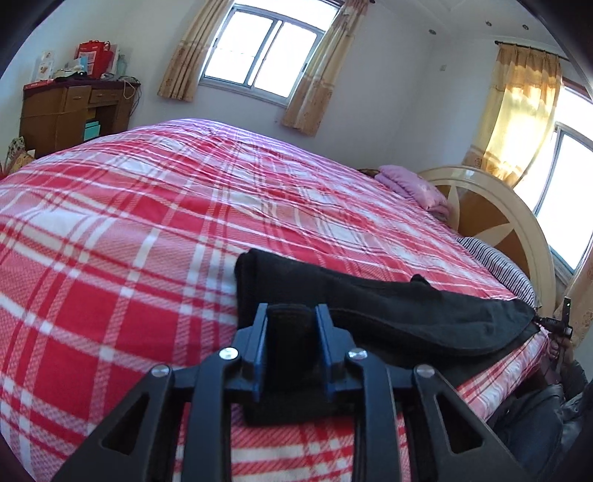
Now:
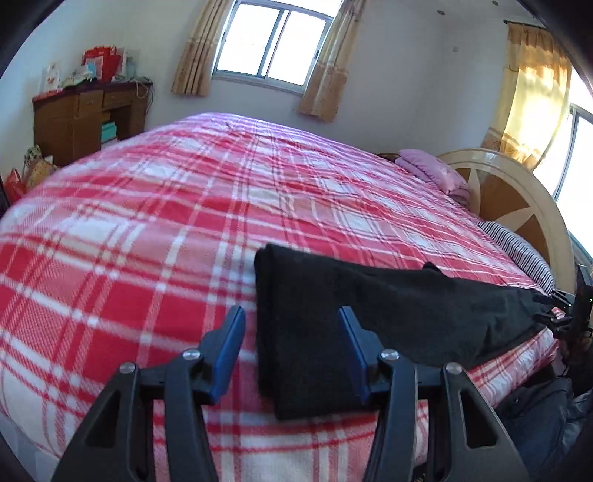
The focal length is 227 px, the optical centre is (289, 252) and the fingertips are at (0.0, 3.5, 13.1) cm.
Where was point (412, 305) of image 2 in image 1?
[402, 316]
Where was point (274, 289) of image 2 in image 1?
[256, 299]
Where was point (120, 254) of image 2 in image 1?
[83, 250]
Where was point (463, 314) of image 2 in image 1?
[451, 325]
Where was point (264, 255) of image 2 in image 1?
[246, 261]
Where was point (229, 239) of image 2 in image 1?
[207, 242]
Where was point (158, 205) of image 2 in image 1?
[131, 201]
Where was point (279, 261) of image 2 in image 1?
[263, 268]
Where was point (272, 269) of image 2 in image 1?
[255, 276]
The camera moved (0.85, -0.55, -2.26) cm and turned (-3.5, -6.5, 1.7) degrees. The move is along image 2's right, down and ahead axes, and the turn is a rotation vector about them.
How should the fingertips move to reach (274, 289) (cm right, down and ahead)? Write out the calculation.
In image 1: (256, 299)
Lens distortion: small
Without the rotation = (256, 299) rotated by (3.5, 6.5, -1.7) degrees = (283, 285)
Disparity in x = 283 − 274 = 9 px, too small to triangulate
Depth ≈ 16.1 cm
Right of the camera = (x − centre x) × depth / focal length = (274 − 289) × 16.1 / 227 = -1.1 cm
Down from the camera = (y − centre y) × depth / focal length = (289 − 252) × 16.1 / 227 = 2.6 cm
From the fingertips = (right, down, depth) − fingertips = (-1.1, 2.6, 16.1) − (0.0, 3.5, 13.1) = (-1.1, -0.9, 3.0) cm
Is that point where the fingertips would close? no
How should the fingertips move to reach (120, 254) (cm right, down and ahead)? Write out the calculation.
In image 1: (83, 250)
Lens distortion: too large to triangulate
Depth ≈ 13.8 cm
Right of the camera ≈ -12.9 cm
Down from the camera ≈ 0.1 cm
From the fingertips = (right, down, depth) − fingertips = (-12.9, 0.1, 13.8) − (0.0, 3.5, 13.1) = (-12.9, -3.4, 0.7) cm
Is that point where the fingertips would close? no
